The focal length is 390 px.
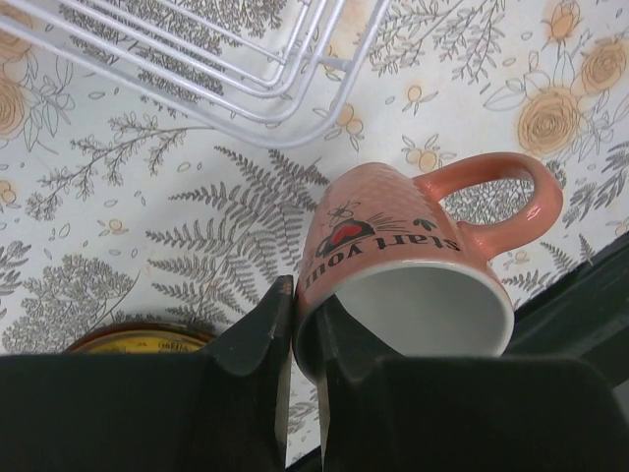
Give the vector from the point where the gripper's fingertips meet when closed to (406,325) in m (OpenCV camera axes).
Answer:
(0.041, 0.016, 0.004)

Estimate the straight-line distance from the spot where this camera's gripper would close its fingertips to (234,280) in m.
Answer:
0.12

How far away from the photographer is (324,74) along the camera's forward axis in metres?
0.22

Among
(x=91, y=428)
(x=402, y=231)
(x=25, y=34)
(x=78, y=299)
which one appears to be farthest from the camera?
(x=78, y=299)

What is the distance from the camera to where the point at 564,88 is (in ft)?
0.75

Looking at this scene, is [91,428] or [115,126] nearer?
[91,428]

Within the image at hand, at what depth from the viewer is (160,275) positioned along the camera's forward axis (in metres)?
0.26

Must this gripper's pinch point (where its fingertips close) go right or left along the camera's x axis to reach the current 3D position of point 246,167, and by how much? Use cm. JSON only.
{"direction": "left", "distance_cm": 3.5}

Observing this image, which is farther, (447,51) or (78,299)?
(78,299)

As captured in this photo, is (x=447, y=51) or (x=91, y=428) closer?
(x=91, y=428)

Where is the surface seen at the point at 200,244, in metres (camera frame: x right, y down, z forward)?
(-0.069, 0.003, 0.251)

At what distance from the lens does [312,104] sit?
0.730 ft

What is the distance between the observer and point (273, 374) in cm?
7.6

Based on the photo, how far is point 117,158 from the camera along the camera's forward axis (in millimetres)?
226

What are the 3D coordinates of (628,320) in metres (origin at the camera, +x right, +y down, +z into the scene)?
(0.255, 0.064, 0.302)

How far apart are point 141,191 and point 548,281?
291 mm

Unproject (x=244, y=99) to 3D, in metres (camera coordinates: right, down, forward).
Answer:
(-0.036, -0.079, 0.218)

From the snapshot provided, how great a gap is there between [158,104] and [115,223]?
0.08 m

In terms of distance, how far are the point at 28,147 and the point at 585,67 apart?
32.9 cm

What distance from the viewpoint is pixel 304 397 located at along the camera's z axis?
0.31 m

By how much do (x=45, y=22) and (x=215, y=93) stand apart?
91 mm

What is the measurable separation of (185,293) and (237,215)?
0.222 feet

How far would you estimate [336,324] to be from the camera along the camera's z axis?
96 millimetres

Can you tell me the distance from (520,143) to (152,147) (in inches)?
8.87

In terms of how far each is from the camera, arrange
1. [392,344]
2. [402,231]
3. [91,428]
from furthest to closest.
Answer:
[392,344], [402,231], [91,428]

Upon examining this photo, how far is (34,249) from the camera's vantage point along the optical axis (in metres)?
0.24

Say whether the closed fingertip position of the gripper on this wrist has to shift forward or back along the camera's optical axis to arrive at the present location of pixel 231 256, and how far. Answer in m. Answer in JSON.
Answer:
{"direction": "forward", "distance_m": 0.106}
